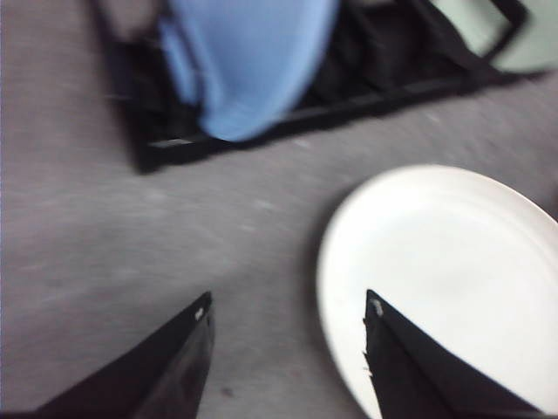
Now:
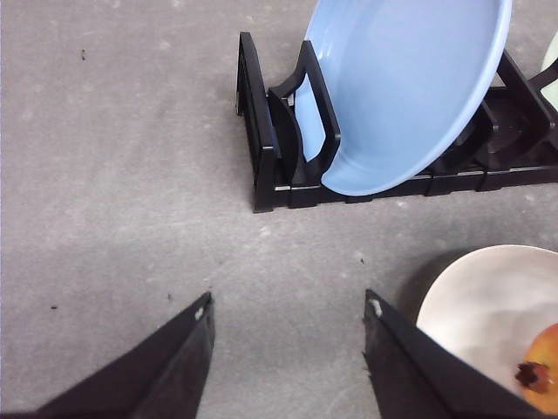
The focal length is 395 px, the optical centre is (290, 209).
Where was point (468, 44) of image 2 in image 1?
out of view
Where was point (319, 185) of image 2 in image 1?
[202, 134]
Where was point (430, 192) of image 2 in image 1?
[326, 124]
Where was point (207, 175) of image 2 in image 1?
[76, 142]
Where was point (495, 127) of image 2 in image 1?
[379, 43]
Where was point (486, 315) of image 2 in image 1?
[393, 239]
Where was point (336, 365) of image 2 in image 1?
[246, 319]
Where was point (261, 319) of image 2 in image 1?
[160, 290]
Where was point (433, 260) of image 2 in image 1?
[340, 197]
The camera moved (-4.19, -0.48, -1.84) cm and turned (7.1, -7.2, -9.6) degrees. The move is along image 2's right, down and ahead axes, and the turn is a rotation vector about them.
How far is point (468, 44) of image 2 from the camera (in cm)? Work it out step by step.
In image 1: out of view, so can't triangulate
Estimated depth ≈ 22.6 cm
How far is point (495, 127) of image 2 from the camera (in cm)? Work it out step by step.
In image 1: (379, 43)
Lens distortion: small
Without the rotation = (379, 43) rotated by (-7.1, 7.2, 9.6) degrees = (451, 113)
Disparity in x = 451 − 495 = -44 px
Pixels from centre = 451 − 290 = 161 px
Depth = (focal length × move right − pixels from centre × move ahead) ÷ disparity = (395 × (-4.19) − 161 × (-1.84)) ÷ (-44) = (-1655.05 − (-296.24)) ÷ (-44) = -1358.81 ÷ (-44) = 30.9 cm
